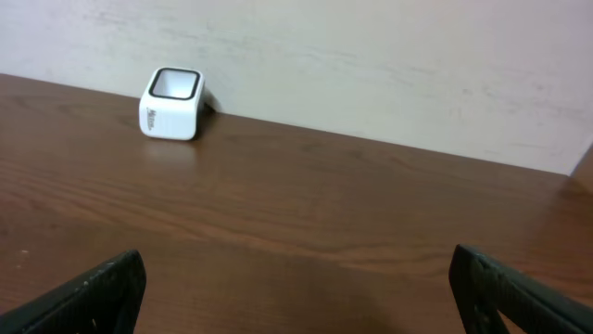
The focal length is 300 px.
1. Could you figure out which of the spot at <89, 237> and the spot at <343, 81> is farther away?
Farther: the spot at <343, 81>
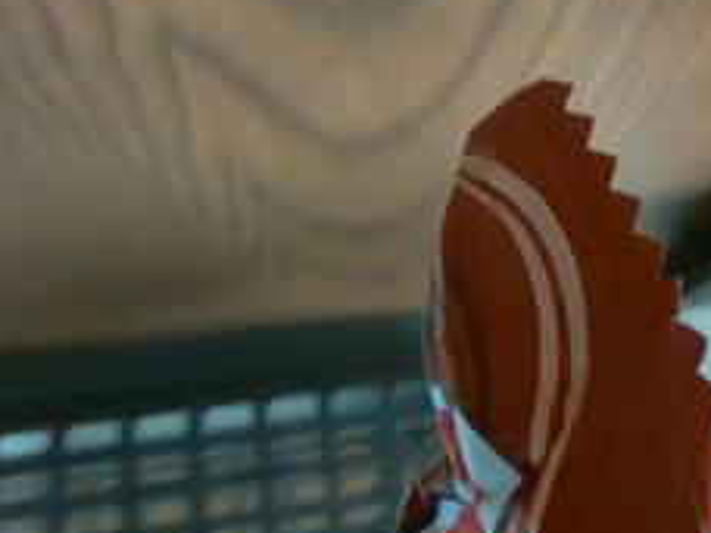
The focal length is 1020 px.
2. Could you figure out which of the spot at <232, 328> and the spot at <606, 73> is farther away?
Farther: the spot at <232, 328>
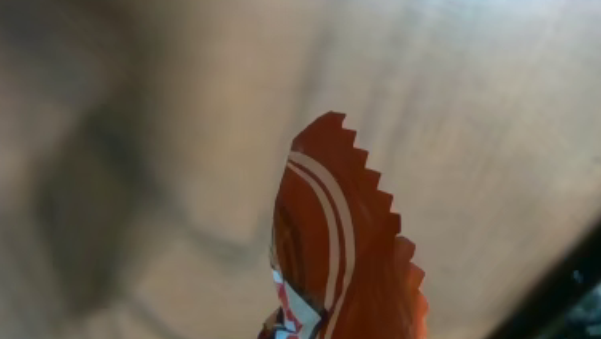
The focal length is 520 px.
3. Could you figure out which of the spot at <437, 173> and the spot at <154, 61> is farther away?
Farther: the spot at <437, 173>
